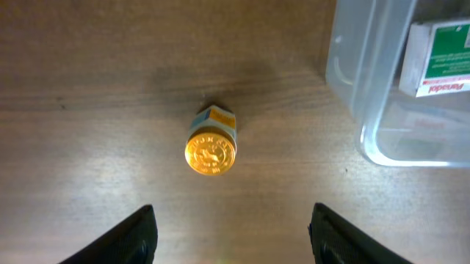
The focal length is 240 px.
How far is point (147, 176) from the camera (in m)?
0.264
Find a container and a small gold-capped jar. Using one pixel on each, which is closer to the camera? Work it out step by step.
Container: at (413, 129), depth ≈ 22.8 cm
Small gold-capped jar: at (211, 145), depth ≈ 18.1 cm
Compare the depths: 18.1 < 22.8
Answer: small gold-capped jar
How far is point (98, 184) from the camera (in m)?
0.271
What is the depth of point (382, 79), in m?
0.207
